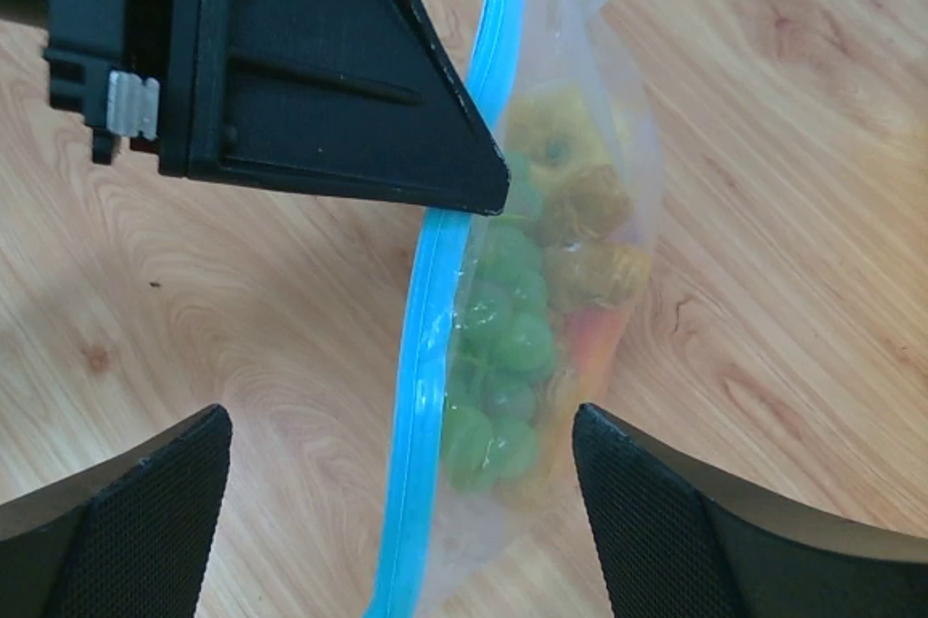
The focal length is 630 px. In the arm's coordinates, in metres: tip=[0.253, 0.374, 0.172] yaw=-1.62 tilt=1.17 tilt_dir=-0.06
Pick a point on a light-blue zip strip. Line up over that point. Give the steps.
Light-blue zip strip: pixel (497, 42)
Where the gripper would land: (400, 432)
Gap right in the image ≈ 0.022 m
Gap up in the image ≈ 0.093 m
Image right, in the arm's axes = (cos(yaw), sin(yaw)) = (cos(-1.62), sin(-1.62)) = (-0.049, -0.999)
Image up, in the arm's axes = (-sin(yaw), cos(yaw)) = (0.999, -0.049)
Move = gap right · image right + gap up · image up = 0.022 · (-0.049, -0.999) + 0.093 · (0.999, -0.049) = (0.092, -0.027) m
Target = tip + move = (0.253, 0.374) + (0.092, -0.027) = (0.345, 0.347) m
Length of the move = √(0.092² + (-0.027)²) = 0.096 m
Lined up before moving (within 0.02 m)? 0.096 ≥ 0.02, so no
